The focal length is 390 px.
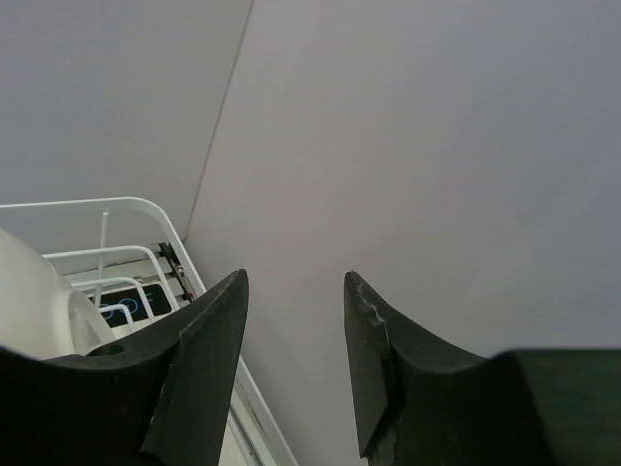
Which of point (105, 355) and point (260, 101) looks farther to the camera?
point (260, 101)

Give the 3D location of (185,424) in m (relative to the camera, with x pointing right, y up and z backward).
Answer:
(-0.025, -0.039, -0.079)

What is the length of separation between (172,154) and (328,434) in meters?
0.25

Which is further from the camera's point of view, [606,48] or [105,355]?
[606,48]

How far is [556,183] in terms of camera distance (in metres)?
0.15

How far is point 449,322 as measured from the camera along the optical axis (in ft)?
0.64

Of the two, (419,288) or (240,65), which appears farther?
(240,65)

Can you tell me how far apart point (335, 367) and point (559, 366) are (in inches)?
9.59

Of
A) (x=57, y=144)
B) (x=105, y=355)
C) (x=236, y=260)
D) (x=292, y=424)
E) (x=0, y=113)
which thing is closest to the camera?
(x=105, y=355)

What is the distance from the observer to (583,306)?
0.15 m

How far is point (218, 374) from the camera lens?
0.11 metres

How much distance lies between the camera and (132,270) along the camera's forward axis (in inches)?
14.08

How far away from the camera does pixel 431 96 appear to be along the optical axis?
18.7 centimetres

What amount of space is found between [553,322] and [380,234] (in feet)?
0.31

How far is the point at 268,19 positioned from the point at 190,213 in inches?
7.87

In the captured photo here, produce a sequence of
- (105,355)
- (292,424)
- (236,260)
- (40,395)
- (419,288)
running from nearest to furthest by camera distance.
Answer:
(40,395) < (105,355) < (419,288) < (292,424) < (236,260)

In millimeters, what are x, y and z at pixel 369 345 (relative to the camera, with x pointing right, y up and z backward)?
(13, -25, -87)

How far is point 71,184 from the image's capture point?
0.30 metres

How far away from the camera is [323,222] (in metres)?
0.25

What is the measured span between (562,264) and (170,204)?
32.1 centimetres

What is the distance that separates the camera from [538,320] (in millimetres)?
163

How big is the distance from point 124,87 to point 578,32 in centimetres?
26.3

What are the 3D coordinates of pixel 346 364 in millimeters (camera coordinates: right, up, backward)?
(23, -86, -254)
